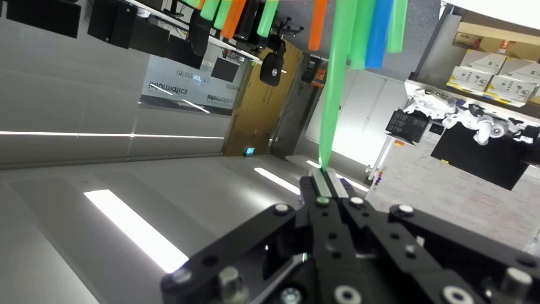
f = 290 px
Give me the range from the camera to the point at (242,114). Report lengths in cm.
588.5
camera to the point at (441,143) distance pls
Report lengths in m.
2.177
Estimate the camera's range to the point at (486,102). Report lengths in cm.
158.3
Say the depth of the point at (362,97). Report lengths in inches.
249.0
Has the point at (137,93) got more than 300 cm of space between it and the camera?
Yes.
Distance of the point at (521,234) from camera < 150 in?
Yes.
